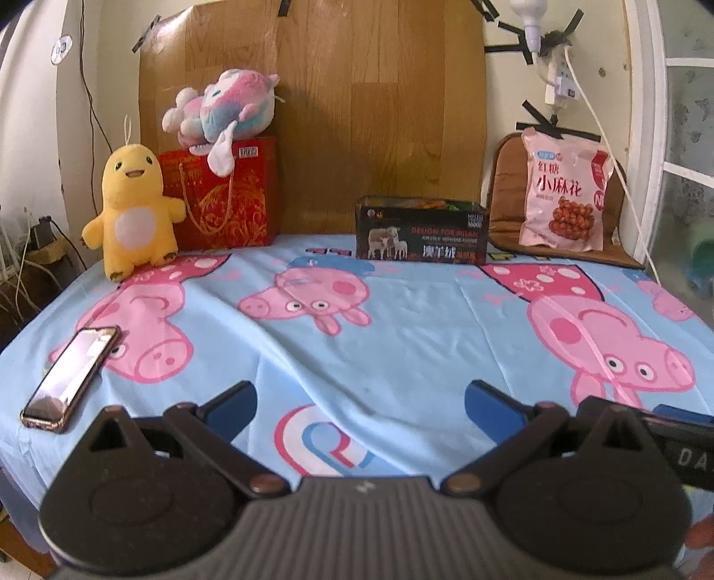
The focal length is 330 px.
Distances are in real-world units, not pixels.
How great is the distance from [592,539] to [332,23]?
72.1 centimetres

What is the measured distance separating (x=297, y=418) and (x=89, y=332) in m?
0.296

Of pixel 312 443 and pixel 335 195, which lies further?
pixel 335 195

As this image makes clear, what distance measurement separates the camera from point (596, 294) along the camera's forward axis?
1.313 ft

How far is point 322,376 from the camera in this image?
0.270 metres

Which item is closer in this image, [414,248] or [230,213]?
[414,248]

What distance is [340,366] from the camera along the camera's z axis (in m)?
0.282

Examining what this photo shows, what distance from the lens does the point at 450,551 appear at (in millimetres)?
41

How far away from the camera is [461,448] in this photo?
20.2cm

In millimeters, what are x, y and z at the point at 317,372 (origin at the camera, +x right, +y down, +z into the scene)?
(-41, 55, 274)

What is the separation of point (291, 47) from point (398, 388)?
0.630 metres

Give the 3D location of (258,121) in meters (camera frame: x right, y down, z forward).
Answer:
(-0.180, -0.310, 0.474)

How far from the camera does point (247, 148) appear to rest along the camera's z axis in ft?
1.586

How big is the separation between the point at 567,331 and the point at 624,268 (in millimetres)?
355

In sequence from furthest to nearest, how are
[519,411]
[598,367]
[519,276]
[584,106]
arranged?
[584,106], [519,276], [598,367], [519,411]

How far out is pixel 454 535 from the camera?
45 millimetres

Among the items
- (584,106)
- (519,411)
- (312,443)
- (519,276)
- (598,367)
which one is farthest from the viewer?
(584,106)

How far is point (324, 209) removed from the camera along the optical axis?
2.120 feet

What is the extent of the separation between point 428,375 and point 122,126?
83.3 cm

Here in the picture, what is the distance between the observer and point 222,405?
10.4 cm

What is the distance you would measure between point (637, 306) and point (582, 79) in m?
0.518

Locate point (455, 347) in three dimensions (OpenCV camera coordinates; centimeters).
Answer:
(8.4, 3.9, 30.4)

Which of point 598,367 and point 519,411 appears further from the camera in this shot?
point 598,367
